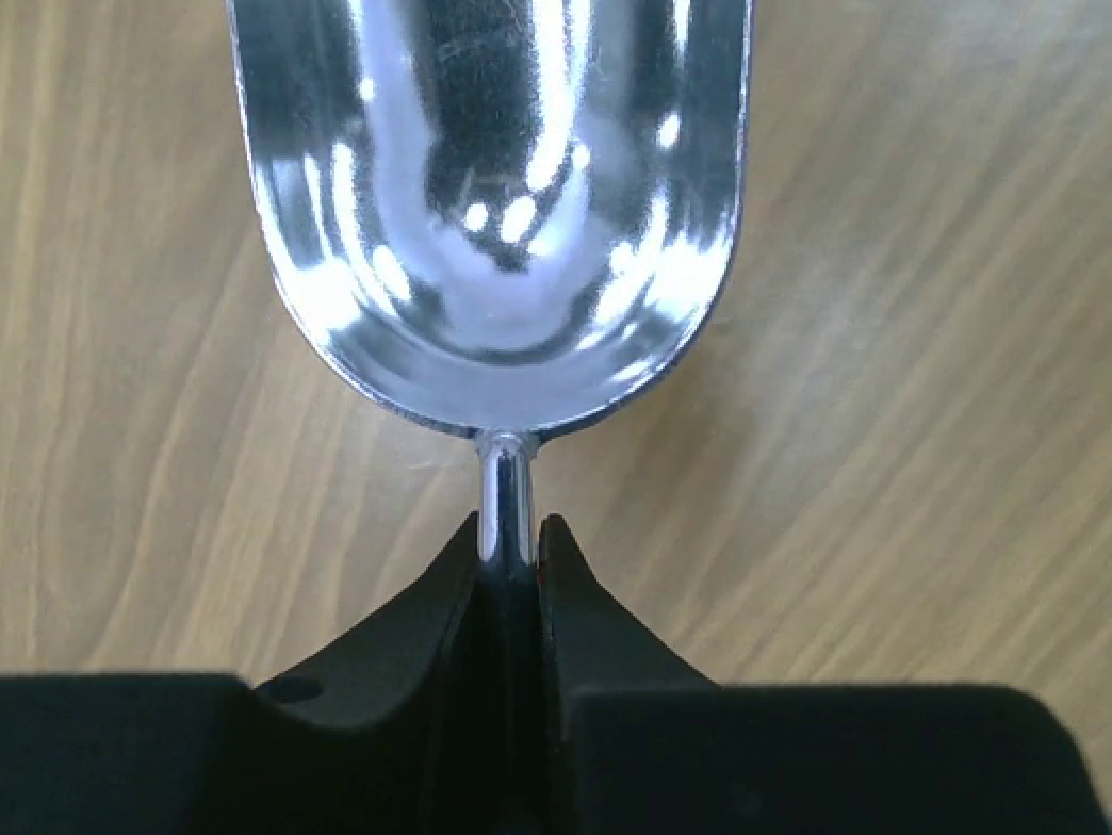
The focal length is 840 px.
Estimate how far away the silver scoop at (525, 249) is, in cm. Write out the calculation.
Physical size ≈ 5.8 cm
Opposite edges: (267, 249), (731, 249)
Apparent size = 731 - 267 = 464 px
Depth = focal length × physical size / apparent size = 840 × 5.8 / 464 = 10.5 cm
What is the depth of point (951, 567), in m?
0.174
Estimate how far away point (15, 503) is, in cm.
20.4
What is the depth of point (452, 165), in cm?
10.2
